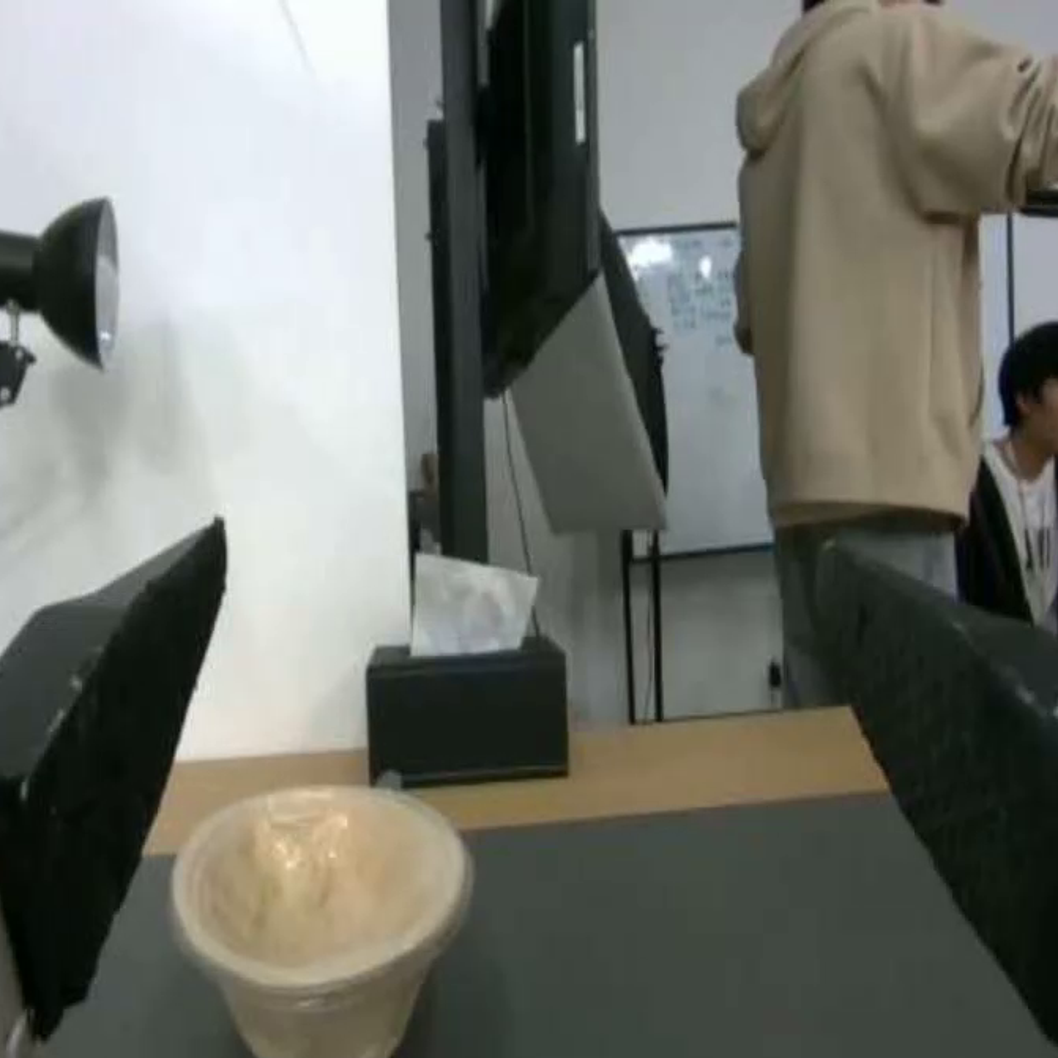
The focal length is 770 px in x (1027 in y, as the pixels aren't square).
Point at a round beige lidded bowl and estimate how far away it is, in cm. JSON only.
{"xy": [320, 904], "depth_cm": 47.1}
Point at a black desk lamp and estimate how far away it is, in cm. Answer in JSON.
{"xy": [37, 273], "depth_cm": 70.4}
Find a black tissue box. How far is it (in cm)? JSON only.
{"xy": [467, 710], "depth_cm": 75.1}
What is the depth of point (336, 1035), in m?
0.340
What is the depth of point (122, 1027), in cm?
44.4
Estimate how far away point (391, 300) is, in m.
0.902
